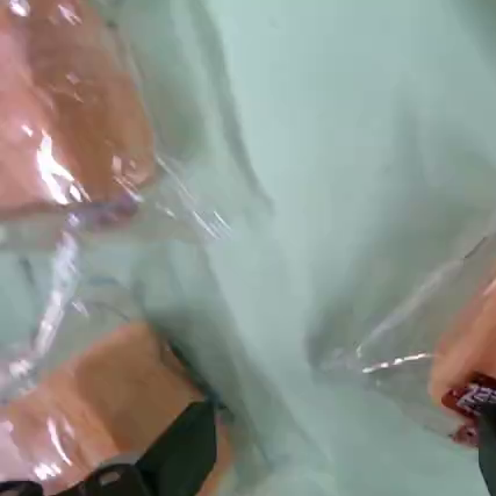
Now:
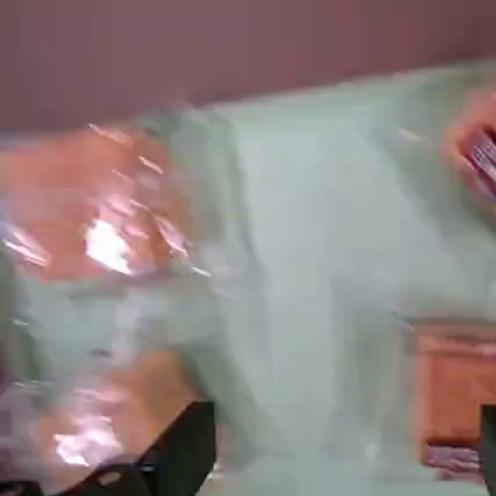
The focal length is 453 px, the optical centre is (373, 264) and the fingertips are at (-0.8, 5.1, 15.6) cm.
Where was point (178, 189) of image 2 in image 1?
[114, 66]
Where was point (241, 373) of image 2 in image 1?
[239, 341]
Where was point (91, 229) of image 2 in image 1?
out of view
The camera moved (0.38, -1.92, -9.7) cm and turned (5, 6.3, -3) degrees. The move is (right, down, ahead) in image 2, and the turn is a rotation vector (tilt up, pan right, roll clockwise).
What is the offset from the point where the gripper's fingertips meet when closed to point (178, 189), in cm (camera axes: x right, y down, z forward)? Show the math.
Same point in image 1: (114, 66)
Lens distortion: small
Corrected for the turn = (114, 66) rotated by (-5, -6.3, 3) degrees = (65, 85)
Disparity in x = 65 - 178 = -113 px
Pixels from centre = 65 - 373 = -308 px
Depth = (focal length * move right - pixels from centre * move ahead) / disparity = (453 * 0.38 - (-308) * (-9.7)) / (-113) = (172.14 - 2987.6) / (-113) = -2815.46 / (-113) = 24.9 cm
Right of the camera = (x - centre x) * depth / focal length = (178 - 373) * 24.9 / 453 = -10.7 cm
Down from the camera = (y - centre y) * depth / focal length = (189 - 264) * 24.9 / 453 = -4.1 cm
From the fingertips = (right, down, depth) - fingertips = (-10.7, -4.1, 24.9) - (-0.8, 5.1, 15.6) = (-9.9, -9.2, 9.3) cm
Between the fingers? no
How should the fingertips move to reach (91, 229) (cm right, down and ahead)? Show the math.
Same point in image 1: out of view, so can't triangulate
Estimated depth ≈ 22.5 cm
Right of the camera ≈ -14.2 cm
Down from the camera ≈ -1.8 cm
From the fingertips = (right, down, depth) - fingertips = (-14.2, -1.8, 22.5) - (-0.8, 5.1, 15.6) = (-13.4, -6.9, 6.9) cm
Between the fingers? no
